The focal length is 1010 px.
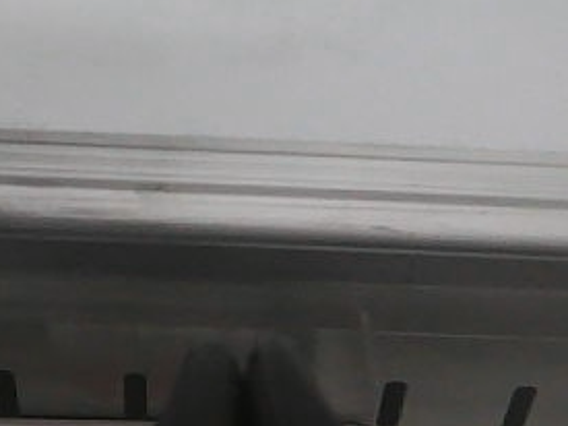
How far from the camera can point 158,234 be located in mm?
195

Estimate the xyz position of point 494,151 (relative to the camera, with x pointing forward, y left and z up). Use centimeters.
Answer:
(19.9, -4.1, 1.2)

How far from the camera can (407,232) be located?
0.640ft

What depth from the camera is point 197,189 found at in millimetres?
195

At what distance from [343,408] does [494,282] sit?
0.408 ft

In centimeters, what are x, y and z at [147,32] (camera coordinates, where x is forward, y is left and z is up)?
(19.9, 2.7, 3.6)

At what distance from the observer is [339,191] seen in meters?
0.196

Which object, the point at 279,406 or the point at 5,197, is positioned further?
the point at 5,197

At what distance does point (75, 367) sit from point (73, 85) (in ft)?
0.435

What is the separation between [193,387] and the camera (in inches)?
3.94

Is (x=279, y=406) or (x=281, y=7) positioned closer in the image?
(x=279, y=406)

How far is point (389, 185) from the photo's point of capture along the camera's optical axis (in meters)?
0.197

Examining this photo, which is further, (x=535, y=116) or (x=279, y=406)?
(x=535, y=116)

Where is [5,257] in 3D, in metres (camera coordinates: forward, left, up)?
(0.201, 0.056, -0.009)

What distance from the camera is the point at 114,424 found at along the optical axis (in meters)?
0.328

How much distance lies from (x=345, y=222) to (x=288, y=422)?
103 millimetres

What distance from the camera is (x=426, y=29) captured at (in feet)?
0.654

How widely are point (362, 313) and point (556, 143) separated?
9.0 cm

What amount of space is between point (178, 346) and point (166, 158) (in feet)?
0.365

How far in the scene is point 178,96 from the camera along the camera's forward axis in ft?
0.649

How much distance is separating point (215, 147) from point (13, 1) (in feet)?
0.165
